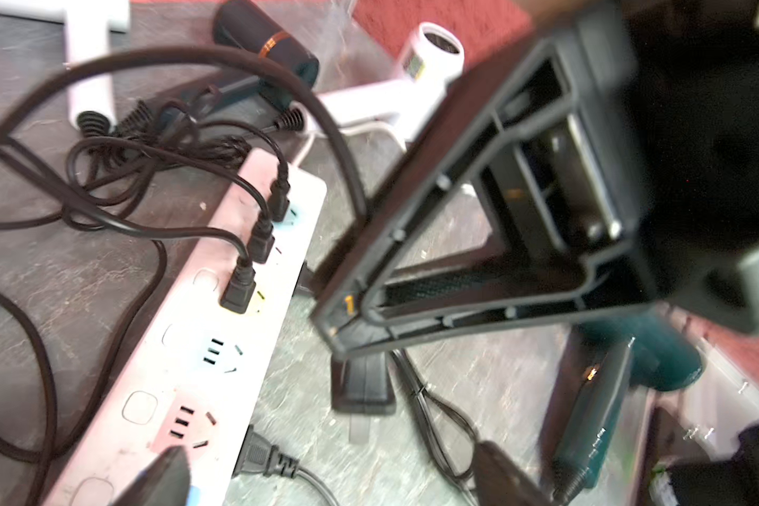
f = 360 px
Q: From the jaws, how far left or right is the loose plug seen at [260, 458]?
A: 1.6 in to the left
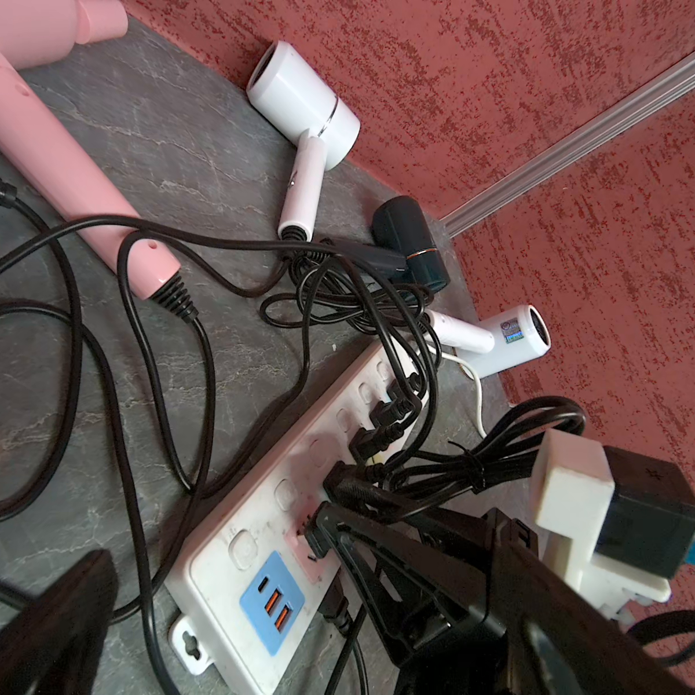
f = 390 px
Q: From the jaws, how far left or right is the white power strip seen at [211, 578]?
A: 1.8 in to the left
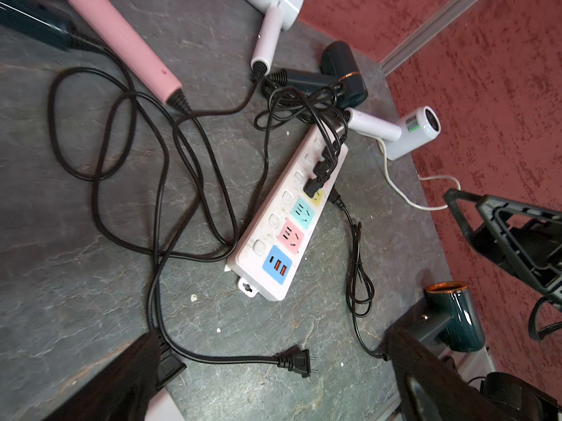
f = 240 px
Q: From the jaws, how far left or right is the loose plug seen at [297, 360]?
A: 1.1 in to the right
